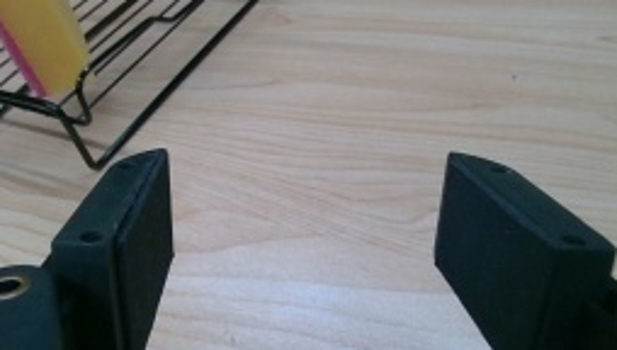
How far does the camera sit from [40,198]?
0.853 ft

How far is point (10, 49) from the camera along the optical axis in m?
0.24

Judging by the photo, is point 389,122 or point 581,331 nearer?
point 581,331

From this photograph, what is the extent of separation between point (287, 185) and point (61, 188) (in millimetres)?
120

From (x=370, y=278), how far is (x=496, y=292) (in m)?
0.12

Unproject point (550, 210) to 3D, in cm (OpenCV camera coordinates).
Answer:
(3.7, 0.5, 8.4)

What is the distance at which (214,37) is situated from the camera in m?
0.34

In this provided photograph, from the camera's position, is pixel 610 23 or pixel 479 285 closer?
pixel 479 285

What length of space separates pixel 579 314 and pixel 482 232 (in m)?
0.02

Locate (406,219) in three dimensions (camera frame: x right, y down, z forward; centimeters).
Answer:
(3.9, 1.8, 21.9)

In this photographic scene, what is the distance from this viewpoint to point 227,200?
0.24 metres

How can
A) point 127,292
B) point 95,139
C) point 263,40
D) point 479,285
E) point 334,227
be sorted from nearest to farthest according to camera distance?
1. point 127,292
2. point 479,285
3. point 334,227
4. point 95,139
5. point 263,40

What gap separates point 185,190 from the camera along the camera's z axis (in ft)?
0.81

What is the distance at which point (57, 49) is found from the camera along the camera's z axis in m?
0.24

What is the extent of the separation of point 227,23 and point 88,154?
0.458 feet

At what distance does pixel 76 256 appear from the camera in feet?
0.22

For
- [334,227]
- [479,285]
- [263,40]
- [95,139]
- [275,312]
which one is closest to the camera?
[479,285]

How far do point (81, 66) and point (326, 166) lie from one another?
0.13 metres

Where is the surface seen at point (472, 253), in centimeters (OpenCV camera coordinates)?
(2.8, 1.4, 9.5)

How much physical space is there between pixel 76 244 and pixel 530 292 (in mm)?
64

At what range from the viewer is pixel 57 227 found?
0.24 metres

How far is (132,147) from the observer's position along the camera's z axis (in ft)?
0.91

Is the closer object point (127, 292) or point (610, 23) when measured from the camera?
point (127, 292)
